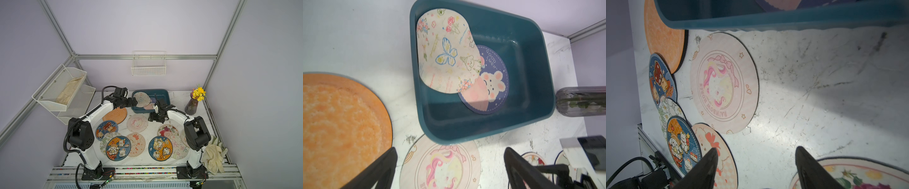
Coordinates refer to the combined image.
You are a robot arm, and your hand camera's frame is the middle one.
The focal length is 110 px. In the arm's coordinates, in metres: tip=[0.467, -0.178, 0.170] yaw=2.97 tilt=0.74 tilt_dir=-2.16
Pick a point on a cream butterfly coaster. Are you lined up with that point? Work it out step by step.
Cream butterfly coaster: pixel (445, 54)
Spot straight below the gripper: (436, 137)
Error right in the picture ≈ 0.025 m
Error up in the picture ≈ 0.157 m
Picture right, in the arm's axes = (cos(yaw), sin(yaw)) = (cos(2.97), sin(2.97)) = (-0.985, 0.171)
Picture up, in the arm's axes = (-sin(yaw), cos(yaw)) = (-0.171, -0.985)
Move = error right · picture right + error up · picture up = 0.025 · (-0.985, 0.171) + 0.157 · (-0.171, -0.985) = (-0.051, -0.150) m
Target = tip + move = (0.467, -0.178) + (-0.051, -0.150) = (0.416, -0.328) m
Length of the move = √((-0.051)² + (-0.150)²) = 0.158 m
Lined up (within 0.02 m)? 0.158 ≥ 0.02, so no
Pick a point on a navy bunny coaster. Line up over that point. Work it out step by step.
Navy bunny coaster: pixel (492, 82)
Spot straight below the gripper: (436, 137)
Error right in the picture ≈ 0.165 m
Error up in the picture ≈ 0.115 m
Picture right, in the arm's axes = (cos(yaw), sin(yaw)) = (cos(2.97), sin(2.97)) = (-0.985, 0.171)
Picture up, in the arm's axes = (-sin(yaw), cos(yaw)) = (-0.171, -0.985)
Move = error right · picture right + error up · picture up = 0.165 · (-0.985, 0.171) + 0.115 · (-0.171, -0.985) = (-0.182, -0.085) m
Target = tip + move = (0.467, -0.178) + (-0.182, -0.085) = (0.285, -0.263) m
Length of the move = √((-0.182)² + (-0.085)²) = 0.201 m
Lined up before moving (within 0.02 m)? 0.201 ≥ 0.02, so no
